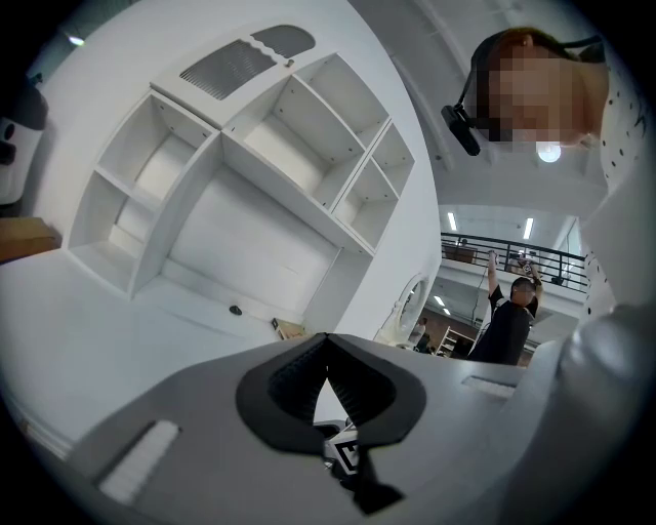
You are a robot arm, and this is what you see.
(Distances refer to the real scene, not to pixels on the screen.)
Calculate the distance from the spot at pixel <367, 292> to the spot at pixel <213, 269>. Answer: About 36.3 inches.
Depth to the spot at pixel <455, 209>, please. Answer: Depth: 158.2 inches.
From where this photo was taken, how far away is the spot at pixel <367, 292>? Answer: Somewhere near 41.6 inches.
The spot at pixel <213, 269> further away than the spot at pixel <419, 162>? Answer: no
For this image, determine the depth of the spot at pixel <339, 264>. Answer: About 31.3 inches.
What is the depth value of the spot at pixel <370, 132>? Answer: That's 23.4 inches.
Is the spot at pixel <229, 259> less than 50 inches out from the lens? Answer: yes
